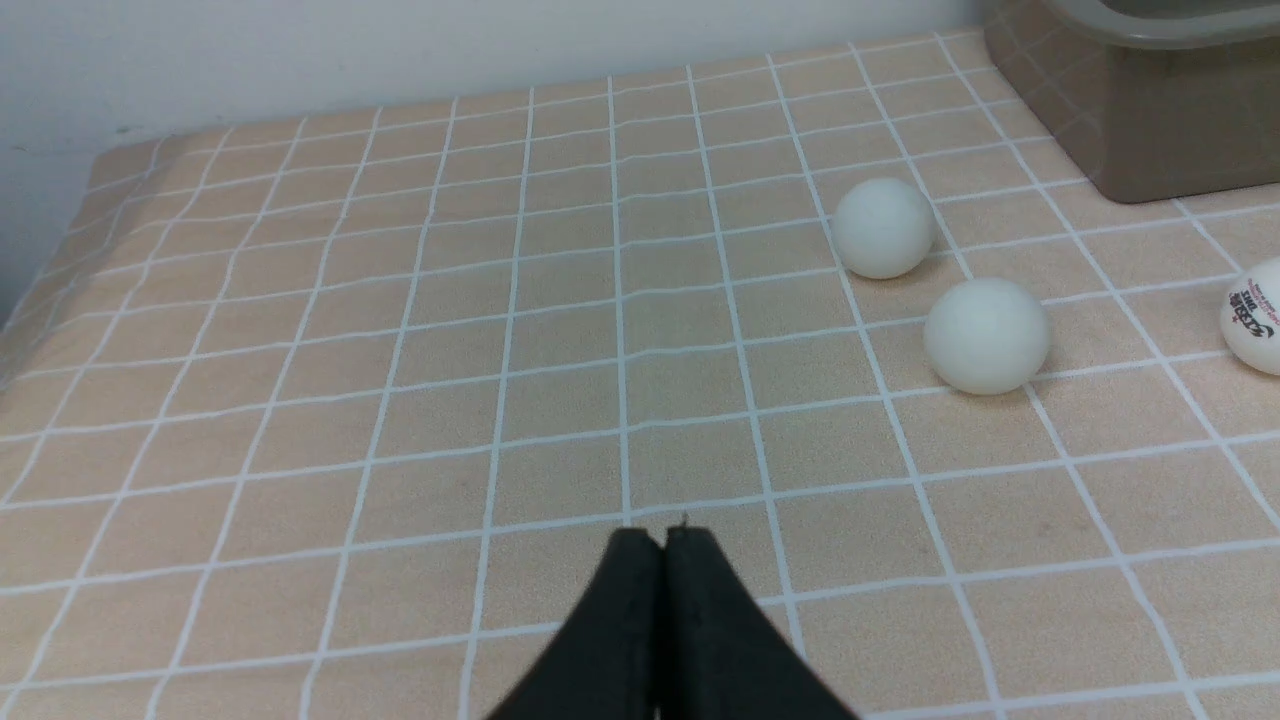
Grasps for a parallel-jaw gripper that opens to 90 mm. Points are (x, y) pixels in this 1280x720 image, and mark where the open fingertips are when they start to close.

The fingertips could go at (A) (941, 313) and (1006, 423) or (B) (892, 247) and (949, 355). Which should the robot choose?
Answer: A

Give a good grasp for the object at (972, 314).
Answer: [[875, 377], [1096, 355]]

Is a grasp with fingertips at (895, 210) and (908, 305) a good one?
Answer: Yes

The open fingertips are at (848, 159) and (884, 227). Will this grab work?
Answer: No

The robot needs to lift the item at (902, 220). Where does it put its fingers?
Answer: [[779, 263], [989, 252]]

